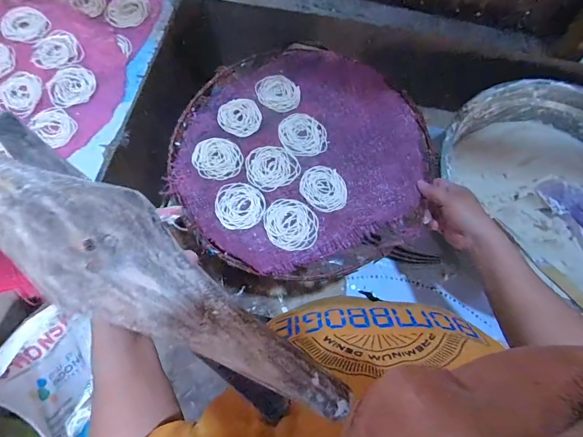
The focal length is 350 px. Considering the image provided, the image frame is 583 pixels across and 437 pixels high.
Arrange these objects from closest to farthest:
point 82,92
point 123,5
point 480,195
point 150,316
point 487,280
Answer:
point 150,316 → point 487,280 → point 82,92 → point 123,5 → point 480,195

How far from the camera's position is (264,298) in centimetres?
65.5

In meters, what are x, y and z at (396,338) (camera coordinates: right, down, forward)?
(0.100, 0.114, 0.331)

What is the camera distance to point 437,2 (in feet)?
2.488

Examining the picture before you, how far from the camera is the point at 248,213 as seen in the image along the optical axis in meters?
0.490

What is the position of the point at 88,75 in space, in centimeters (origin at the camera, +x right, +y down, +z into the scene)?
(-30.9, -21.9, 53.1)

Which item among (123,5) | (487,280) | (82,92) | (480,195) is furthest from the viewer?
(480,195)

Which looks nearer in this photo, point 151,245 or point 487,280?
point 151,245

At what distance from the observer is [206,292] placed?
0.190 meters

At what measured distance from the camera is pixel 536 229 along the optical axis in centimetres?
61.3

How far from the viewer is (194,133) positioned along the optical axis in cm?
53.5

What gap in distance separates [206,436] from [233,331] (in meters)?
0.119

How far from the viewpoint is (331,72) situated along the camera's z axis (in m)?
0.575

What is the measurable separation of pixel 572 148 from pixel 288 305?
0.615 m

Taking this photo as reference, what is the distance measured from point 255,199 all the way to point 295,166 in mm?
80

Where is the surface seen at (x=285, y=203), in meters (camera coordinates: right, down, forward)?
(-0.009, -0.021, 0.499)

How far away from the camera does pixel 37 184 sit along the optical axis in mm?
180

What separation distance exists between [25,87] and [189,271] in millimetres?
526

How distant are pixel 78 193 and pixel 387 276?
0.583m

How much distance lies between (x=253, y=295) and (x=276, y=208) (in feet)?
0.770

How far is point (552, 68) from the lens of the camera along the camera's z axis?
73.7cm

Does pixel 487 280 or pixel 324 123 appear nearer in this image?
pixel 487 280

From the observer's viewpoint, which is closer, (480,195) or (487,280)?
(487,280)
